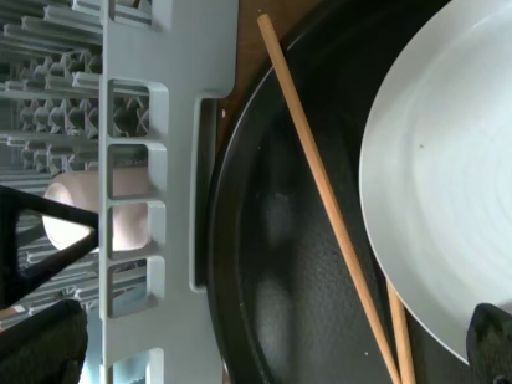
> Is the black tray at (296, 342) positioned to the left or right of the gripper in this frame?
right
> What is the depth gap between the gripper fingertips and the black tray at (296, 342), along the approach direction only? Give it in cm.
14
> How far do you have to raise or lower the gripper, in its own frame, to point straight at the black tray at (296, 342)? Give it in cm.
15 down
